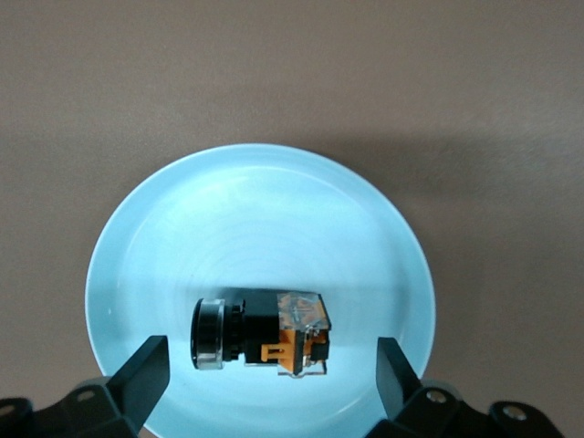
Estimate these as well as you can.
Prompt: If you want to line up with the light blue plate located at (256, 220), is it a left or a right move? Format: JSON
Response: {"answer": "left"}

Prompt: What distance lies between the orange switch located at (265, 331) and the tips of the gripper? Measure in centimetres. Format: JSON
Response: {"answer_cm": 1.2}

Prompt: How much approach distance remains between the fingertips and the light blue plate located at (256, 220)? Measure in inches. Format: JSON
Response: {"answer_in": 1.2}

